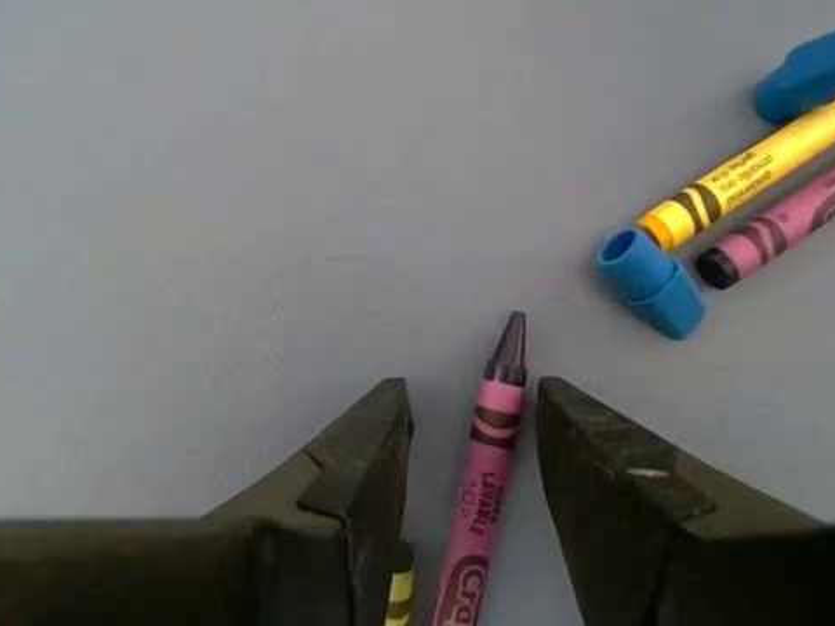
1. Does nudging the purple crayon at (776, 232) on its left side, as the camera sees it, move it closer or farther, relative to the blue cap at (649, 279)?
farther
2. To centre the blue cap at (649, 279) by trimming the frame, which side should I trim, left or right?
left
3. As a shutter curtain closes across the frame starting from the right, which is hidden last, the pink crayon at (494, 432) or the purple crayon at (776, 232)?
the pink crayon
4. Moving rightward in the image from the yellow crayon at (733, 183), is the gripper heading toward or away from the pink crayon at (494, 432)?
away from
5. Scanning upward from the bottom edge of the image, which of the blue cap at (649, 279) or the pink crayon at (494, 432) do you hit last?
the blue cap
6. Tearing strips off a print of this image starting at its bottom, which of the pink crayon at (494, 432) or the blue cap at (649, 279) is torn away first?
the pink crayon
